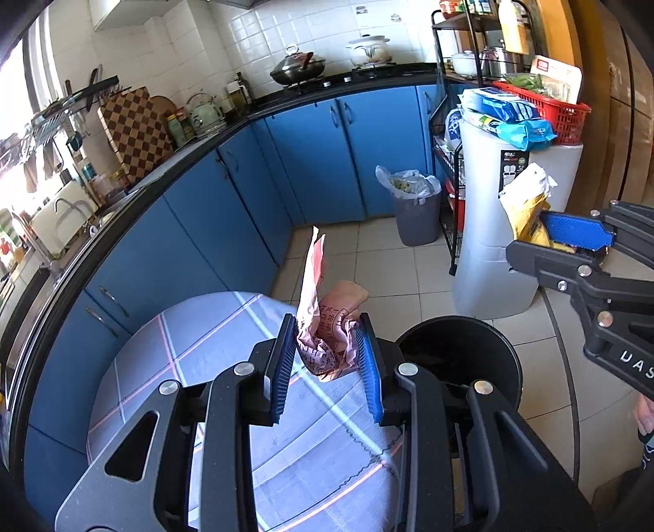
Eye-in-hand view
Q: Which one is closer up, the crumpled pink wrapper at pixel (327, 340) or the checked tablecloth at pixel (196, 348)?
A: crumpled pink wrapper
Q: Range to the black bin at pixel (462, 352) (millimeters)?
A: 402
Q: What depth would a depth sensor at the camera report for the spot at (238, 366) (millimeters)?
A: 77
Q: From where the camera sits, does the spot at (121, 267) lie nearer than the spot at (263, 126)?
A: yes
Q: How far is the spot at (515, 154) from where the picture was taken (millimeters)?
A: 407
